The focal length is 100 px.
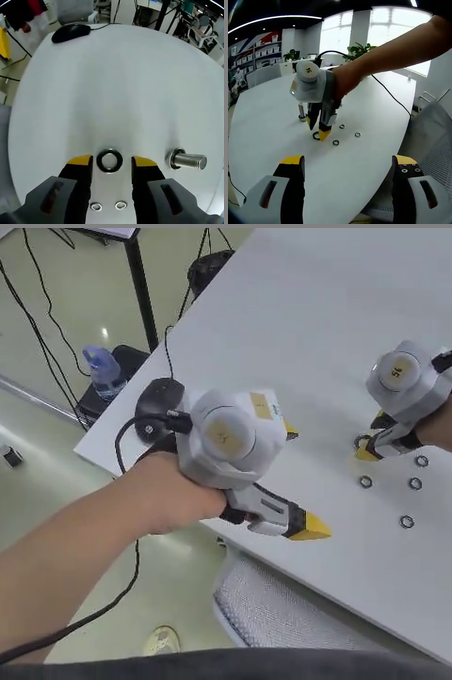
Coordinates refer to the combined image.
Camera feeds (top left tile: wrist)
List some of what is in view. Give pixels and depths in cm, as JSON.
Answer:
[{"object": "upright threaded bolt", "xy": [186, 161], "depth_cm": 8.6}, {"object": "white table", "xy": [109, 84], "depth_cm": 15.8}, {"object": "large dark washer", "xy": [109, 160], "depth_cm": 12.5}]

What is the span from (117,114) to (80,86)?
0.076m

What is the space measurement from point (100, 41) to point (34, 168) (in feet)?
0.979

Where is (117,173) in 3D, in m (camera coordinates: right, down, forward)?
(0.009, 0.086, 0.120)

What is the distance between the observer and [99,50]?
7.13 inches

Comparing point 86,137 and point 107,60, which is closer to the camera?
point 86,137

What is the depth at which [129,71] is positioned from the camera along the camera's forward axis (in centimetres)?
16.8

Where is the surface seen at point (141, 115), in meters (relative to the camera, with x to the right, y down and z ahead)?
(0.046, 0.005, 0.146)

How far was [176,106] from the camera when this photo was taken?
0.504ft

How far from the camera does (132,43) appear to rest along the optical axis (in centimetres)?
19.5

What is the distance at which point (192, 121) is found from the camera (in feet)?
0.484

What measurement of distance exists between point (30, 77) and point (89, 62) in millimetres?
146

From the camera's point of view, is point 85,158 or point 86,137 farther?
point 86,137

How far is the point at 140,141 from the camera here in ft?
0.442

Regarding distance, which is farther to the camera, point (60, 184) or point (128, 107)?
point (128, 107)

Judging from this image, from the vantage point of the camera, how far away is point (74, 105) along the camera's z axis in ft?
0.475

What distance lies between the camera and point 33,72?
163 millimetres

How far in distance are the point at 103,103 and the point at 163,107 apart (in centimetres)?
10.1
